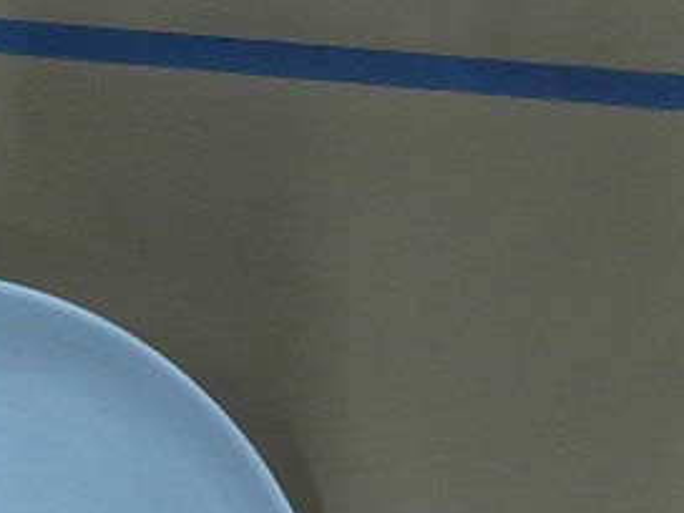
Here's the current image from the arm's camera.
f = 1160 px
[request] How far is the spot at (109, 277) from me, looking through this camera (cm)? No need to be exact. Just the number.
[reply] 33
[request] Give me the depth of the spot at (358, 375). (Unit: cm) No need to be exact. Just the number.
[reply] 34
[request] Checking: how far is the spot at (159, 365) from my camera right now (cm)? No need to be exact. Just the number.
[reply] 31
